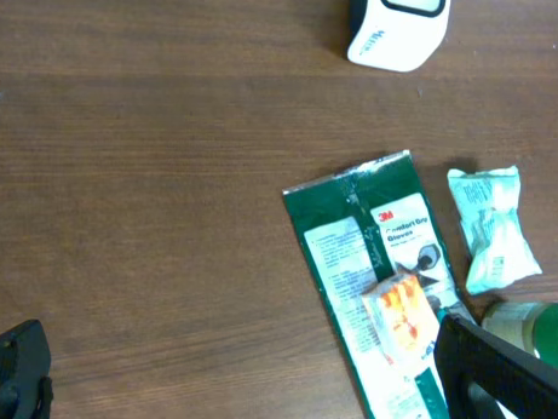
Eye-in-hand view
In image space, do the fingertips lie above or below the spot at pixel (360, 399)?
Above

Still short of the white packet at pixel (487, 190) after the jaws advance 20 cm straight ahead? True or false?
True

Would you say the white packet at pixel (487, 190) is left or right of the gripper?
right

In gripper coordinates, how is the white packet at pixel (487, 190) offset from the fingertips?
Right 23.7 cm, down 8.6 cm, forward 27.7 cm

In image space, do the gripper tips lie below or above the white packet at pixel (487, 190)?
Below

